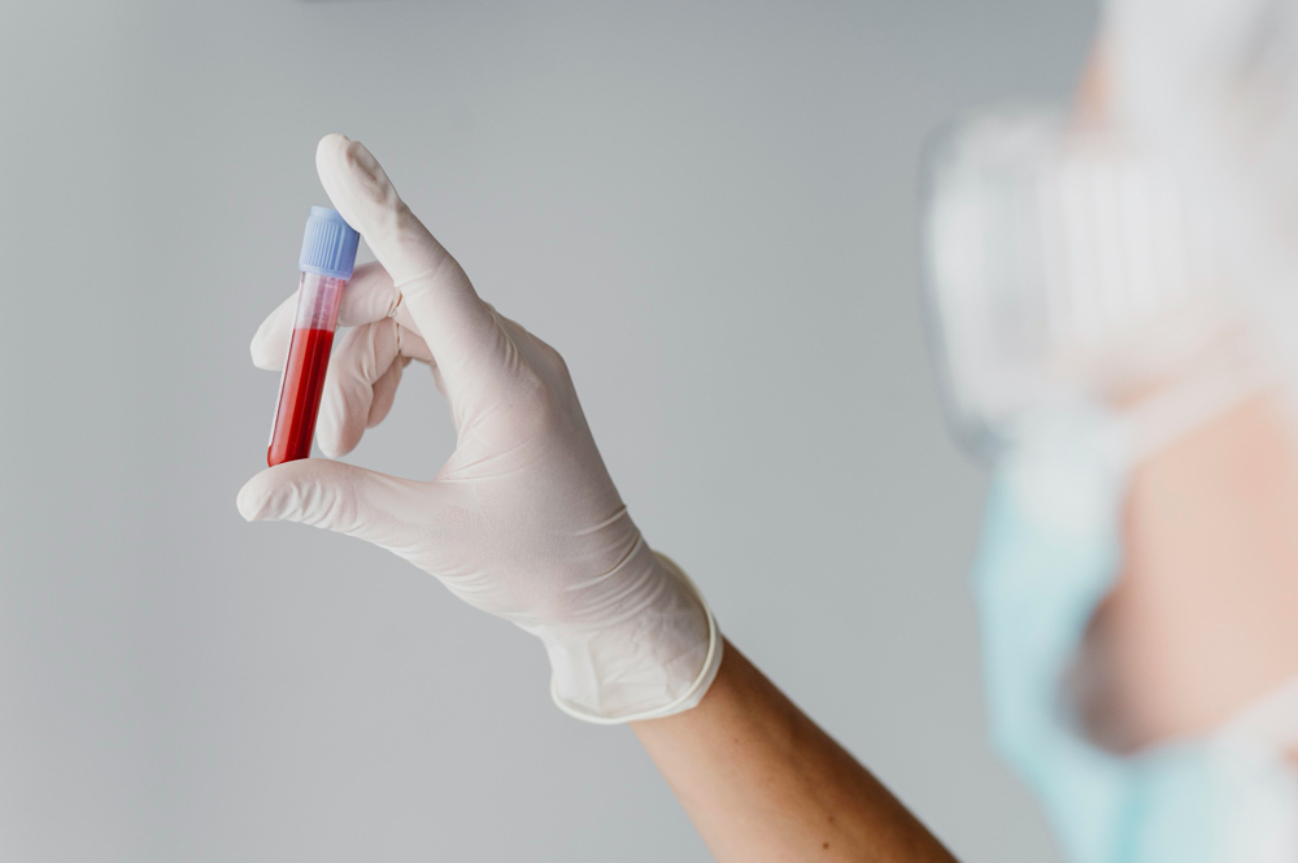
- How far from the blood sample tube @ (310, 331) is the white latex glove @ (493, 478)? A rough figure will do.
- 72 millimetres
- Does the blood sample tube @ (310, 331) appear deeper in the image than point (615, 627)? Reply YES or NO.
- NO
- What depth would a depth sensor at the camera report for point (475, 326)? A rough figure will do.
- 331 millimetres
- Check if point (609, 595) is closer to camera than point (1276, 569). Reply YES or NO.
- NO
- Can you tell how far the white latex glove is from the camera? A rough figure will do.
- 343 millimetres
